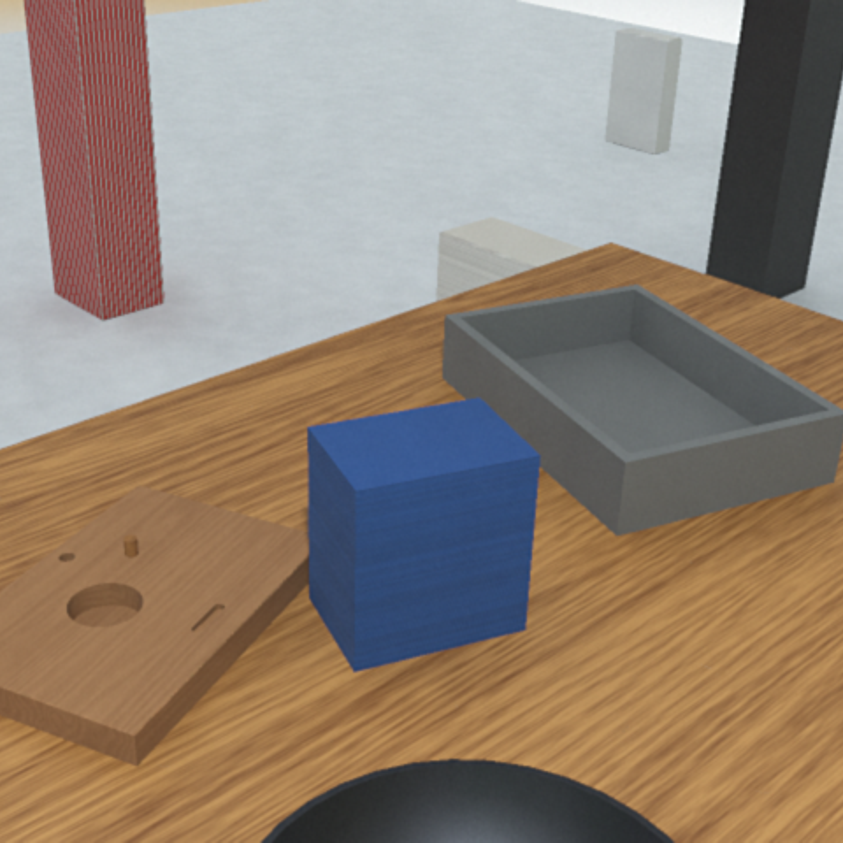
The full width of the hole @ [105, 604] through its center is 0.033 metres.
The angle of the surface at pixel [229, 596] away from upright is 89 degrees.
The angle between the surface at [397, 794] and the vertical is 25 degrees.
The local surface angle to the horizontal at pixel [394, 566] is 90 degrees.
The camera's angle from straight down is 62 degrees.
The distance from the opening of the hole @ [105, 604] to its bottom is 0.012 metres.
